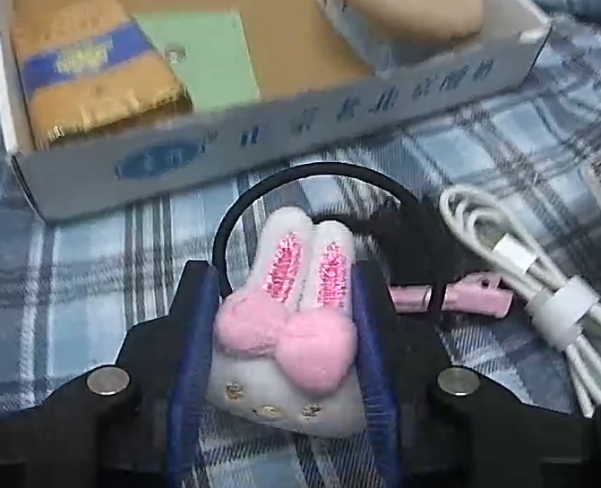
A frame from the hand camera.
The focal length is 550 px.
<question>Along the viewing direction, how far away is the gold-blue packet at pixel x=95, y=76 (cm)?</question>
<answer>Approximately 18.6 centimeters</answer>
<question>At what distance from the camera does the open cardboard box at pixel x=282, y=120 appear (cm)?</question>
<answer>Approximately 19.1 centimeters</answer>
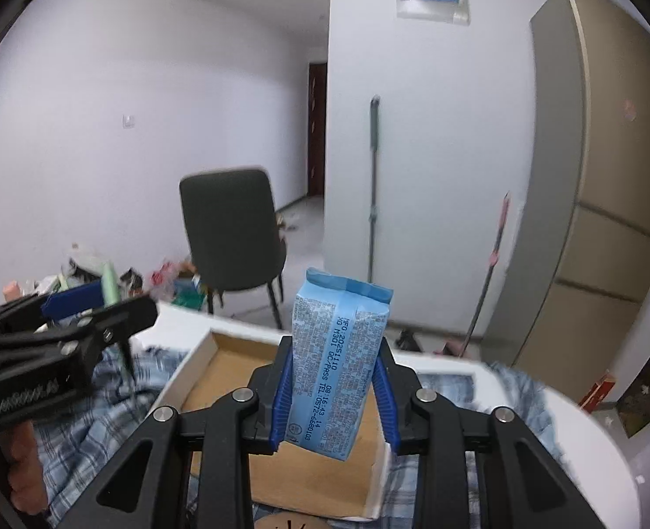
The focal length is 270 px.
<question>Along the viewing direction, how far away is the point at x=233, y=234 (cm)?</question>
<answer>Approximately 99.5 centimeters</answer>
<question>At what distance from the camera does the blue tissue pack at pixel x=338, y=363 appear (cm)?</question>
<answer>Approximately 9.6 centimeters</answer>
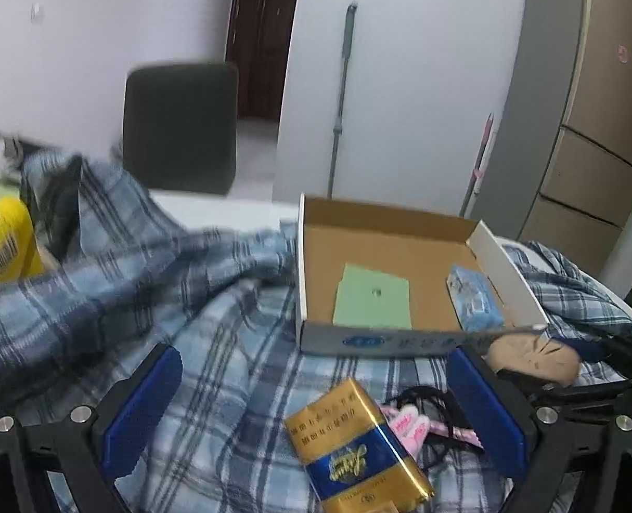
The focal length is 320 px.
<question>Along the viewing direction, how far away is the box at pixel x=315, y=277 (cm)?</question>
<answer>Approximately 30.8 centimeters</answer>
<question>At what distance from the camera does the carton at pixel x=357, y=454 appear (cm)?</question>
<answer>Approximately 14.5 centimeters</answer>
